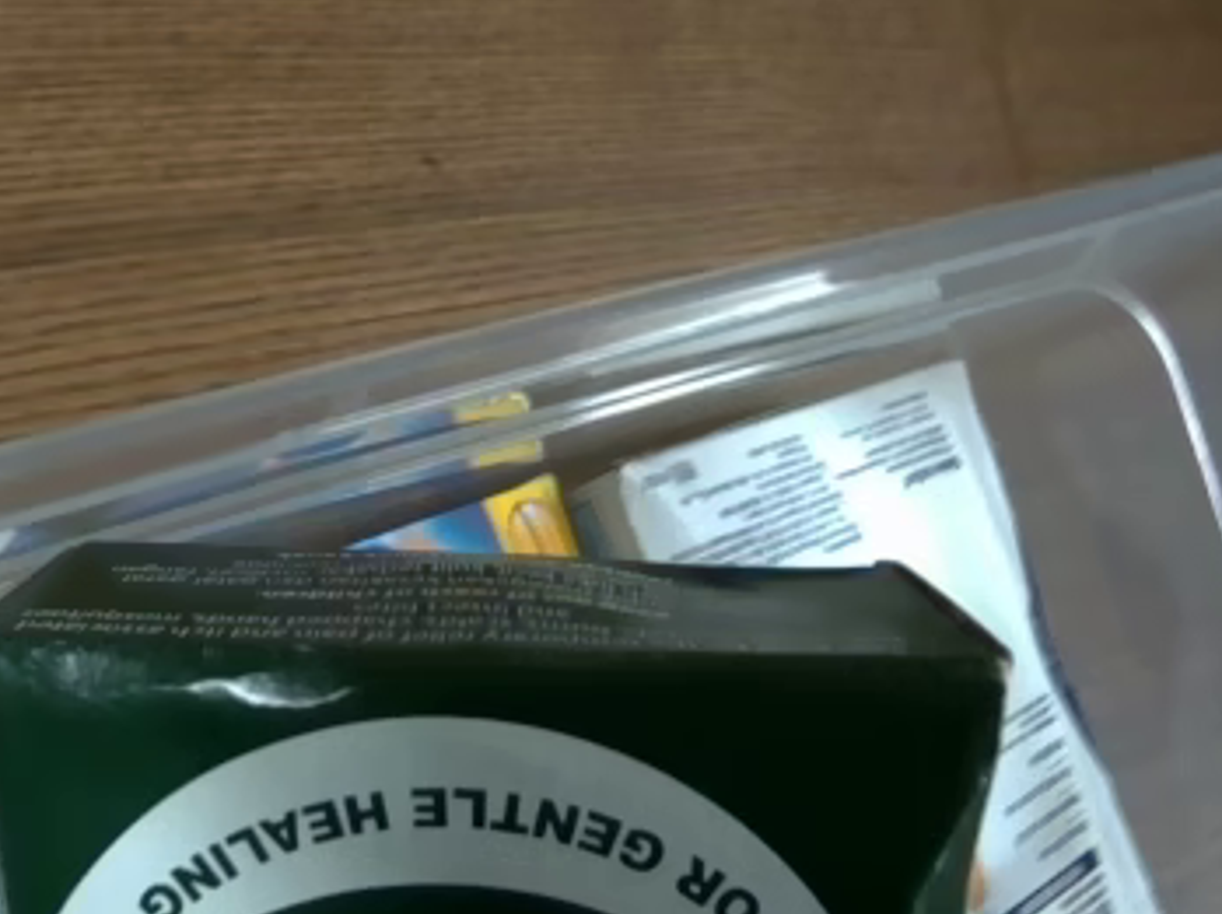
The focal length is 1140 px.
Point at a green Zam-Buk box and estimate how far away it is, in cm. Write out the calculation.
Position in the image: (481, 838)
Edges: (1, 884), (961, 884)
Span in pixels = 961 - 1 = 960 px
Actual span: about 5.7 cm
Distance from the camera = focal length * actual span / span in pixels = 1140 * 5.7 / 960 = 6.8 cm
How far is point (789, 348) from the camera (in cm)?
23.1
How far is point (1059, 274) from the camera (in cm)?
26.8
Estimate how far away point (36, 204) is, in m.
0.174
